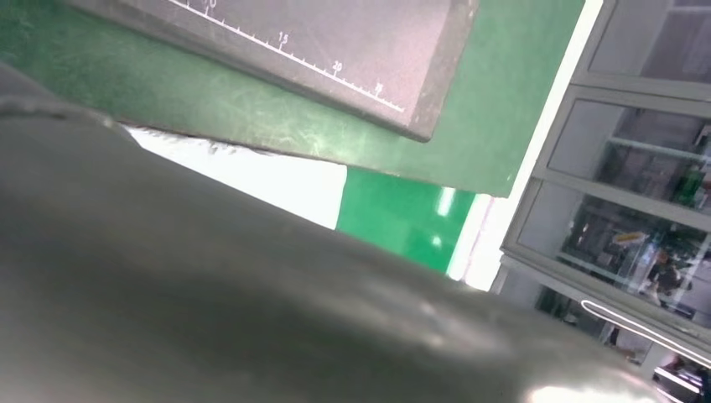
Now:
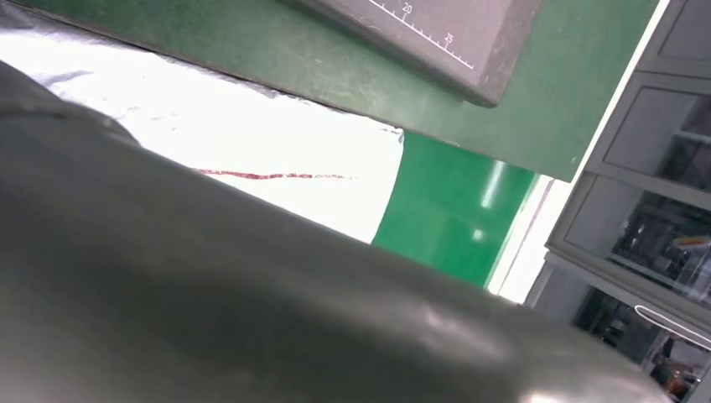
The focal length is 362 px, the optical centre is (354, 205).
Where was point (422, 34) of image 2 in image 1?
[352, 87]
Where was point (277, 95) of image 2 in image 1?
[217, 149]
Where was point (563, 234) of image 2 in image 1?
[515, 237]
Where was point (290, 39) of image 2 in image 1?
[230, 95]
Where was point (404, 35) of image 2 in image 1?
[336, 89]
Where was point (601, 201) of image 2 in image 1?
[547, 204]
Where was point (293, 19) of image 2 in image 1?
[231, 78]
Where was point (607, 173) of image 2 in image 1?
[551, 178]
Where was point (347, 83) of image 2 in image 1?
[288, 129]
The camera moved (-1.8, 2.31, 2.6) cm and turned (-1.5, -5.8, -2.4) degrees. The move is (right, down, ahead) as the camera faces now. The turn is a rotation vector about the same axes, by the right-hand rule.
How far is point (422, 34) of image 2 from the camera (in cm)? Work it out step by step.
Same point in image 1: (352, 87)
Lens distortion: small
Without the rotation = (352, 87) rotated by (1.5, 5.8, 2.4) degrees = (394, 77)
Parallax in y = 77 - 34 = 43 px
Pixels from centre = 77 - 205 = -128 px
Depth = (focal length · move down - pixels from centre · move ahead) / parallax = (362 · 2.31 - (-128) · 2.6) / 43 = (836.22 - (-332.8)) / 43 = 1169.02 / 43 = 27.2 cm
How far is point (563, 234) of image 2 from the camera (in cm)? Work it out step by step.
Same point in image 1: (515, 237)
Lens distortion: small
Without the rotation = (515, 237) rotated by (1.5, 5.8, 2.4) degrees = (559, 237)
Parallax in x = 559 - 563 = -4 px, too small to triangulate
Depth ≈ 261.9 cm
